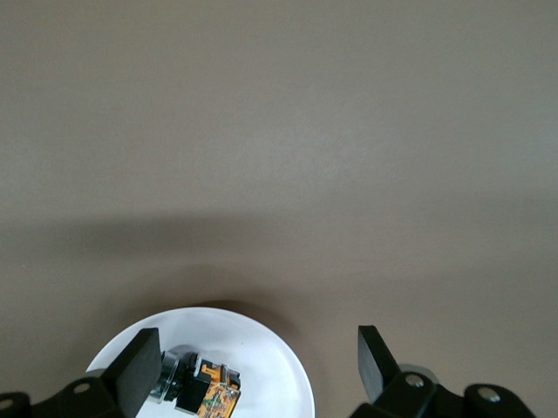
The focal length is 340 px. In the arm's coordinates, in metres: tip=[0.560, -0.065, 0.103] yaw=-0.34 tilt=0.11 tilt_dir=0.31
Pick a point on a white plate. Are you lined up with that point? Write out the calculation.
White plate: at (275, 389)
Where the gripper would land: (254, 278)
Offset right in the image ~ 0.015 m
Offset up in the image ~ -0.094 m
Image right, in the arm's axes = (cos(yaw), sin(yaw)) = (cos(-0.34), sin(-0.34)) = (0.943, -0.333)
Image up, in the arm's axes = (-sin(yaw), cos(yaw)) = (0.333, 0.943)
Move = offset right * image right + offset up * image up = 0.015 * (0.943, -0.333) + (-0.094) * (0.333, 0.943) = (-0.017, -0.094) m
New position = tip + move = (0.560, -0.065) + (-0.017, -0.094) = (0.543, -0.159) m
Length of the move = sqrt((-0.017)**2 + (-0.094)**2) = 0.096 m
Lined up (within 0.02 m)? 0.096 >= 0.02, so no
